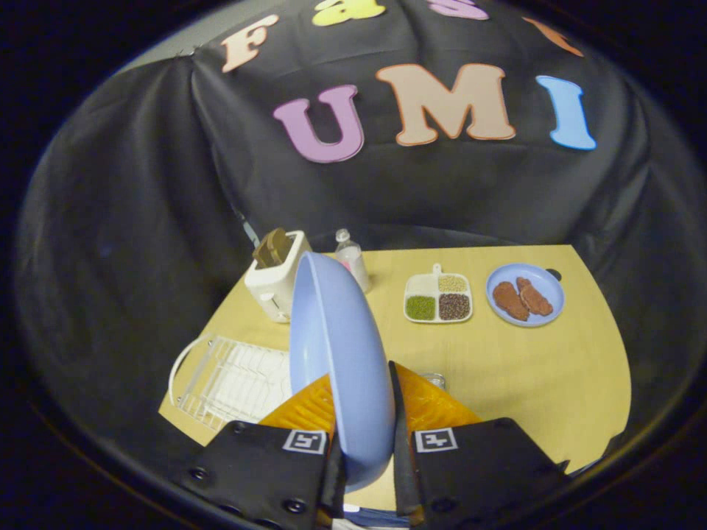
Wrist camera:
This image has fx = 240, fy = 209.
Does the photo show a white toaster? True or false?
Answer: True
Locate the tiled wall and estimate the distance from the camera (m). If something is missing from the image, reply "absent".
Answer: absent
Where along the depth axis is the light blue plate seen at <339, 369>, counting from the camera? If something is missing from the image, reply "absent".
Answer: 0.078 m
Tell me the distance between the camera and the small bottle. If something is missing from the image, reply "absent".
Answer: 0.554 m
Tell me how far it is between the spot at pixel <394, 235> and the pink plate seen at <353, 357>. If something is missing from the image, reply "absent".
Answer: absent
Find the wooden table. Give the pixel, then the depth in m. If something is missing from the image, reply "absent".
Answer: <545, 369>, 0.316 m
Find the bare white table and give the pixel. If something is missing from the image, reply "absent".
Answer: absent
